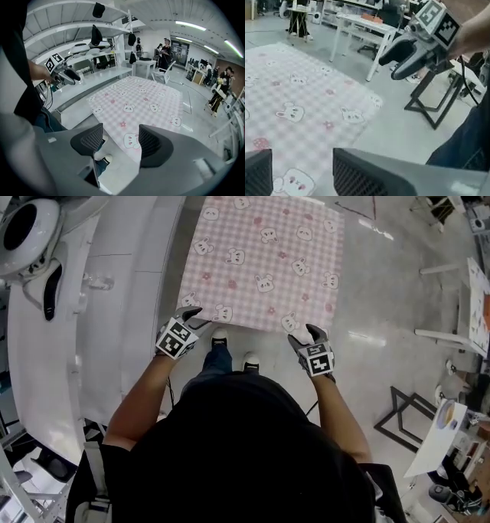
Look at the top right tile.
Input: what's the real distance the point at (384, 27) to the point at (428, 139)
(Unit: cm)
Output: Close to 140.1 cm.
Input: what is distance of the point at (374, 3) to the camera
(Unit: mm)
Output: It's 3434 mm away.
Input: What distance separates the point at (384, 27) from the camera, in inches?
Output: It's 71.3 in away.
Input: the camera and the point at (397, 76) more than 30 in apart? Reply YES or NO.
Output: NO
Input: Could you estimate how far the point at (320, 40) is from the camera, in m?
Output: 2.841 m or so.
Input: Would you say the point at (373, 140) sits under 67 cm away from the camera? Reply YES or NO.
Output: NO
